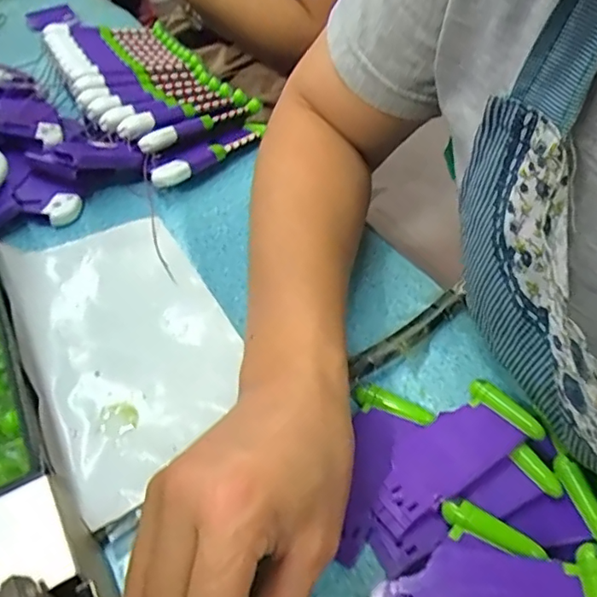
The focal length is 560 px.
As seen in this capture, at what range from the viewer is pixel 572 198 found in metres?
0.22

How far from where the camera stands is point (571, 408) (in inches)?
8.72

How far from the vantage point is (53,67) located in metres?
0.55

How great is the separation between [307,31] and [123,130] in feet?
1.81

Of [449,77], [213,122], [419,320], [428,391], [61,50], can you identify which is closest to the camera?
[449,77]

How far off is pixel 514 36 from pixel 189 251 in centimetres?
24.5

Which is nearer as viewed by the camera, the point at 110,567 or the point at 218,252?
the point at 110,567

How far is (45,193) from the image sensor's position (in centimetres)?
42.3

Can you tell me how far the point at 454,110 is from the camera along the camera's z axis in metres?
0.28

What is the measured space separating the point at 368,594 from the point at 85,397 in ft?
0.59

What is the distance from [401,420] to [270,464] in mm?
111

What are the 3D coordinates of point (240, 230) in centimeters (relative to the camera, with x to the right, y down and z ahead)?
(-4.3, -5.0, 41.1)

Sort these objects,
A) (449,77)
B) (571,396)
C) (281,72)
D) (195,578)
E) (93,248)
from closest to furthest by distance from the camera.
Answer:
(195,578)
(571,396)
(449,77)
(93,248)
(281,72)

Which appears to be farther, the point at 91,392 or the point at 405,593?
the point at 91,392

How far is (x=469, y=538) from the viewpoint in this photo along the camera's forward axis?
0.762ft

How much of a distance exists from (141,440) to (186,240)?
0.528ft

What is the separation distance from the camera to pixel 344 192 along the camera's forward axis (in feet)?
1.09

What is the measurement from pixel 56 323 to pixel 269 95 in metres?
0.61

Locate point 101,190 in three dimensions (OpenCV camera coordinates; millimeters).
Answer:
(-156, -86, 444)

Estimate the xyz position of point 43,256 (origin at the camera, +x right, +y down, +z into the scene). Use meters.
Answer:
(-0.180, -0.030, 0.392)

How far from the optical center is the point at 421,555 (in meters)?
0.24

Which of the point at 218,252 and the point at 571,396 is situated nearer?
the point at 571,396

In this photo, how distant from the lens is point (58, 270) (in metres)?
0.39
